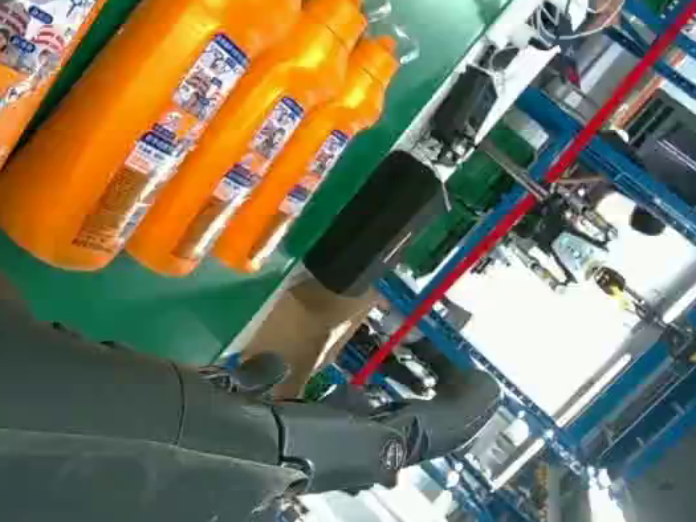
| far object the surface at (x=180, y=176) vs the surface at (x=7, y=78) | surface at (x=180, y=176) |
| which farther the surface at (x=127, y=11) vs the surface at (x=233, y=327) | surface at (x=233, y=327) |
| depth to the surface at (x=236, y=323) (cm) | 97.3 |
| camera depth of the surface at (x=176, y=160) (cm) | 37.5 |
